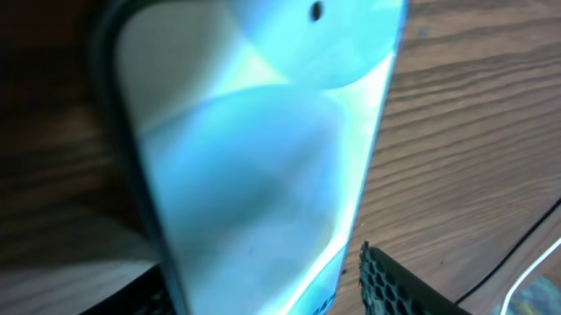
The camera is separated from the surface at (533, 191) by 0.254 m.
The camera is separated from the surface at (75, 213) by 0.071 m.
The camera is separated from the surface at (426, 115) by 0.117 m.
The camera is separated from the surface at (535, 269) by 0.514 m.
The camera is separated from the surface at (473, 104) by 0.129 m.
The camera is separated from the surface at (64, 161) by 0.063 m.
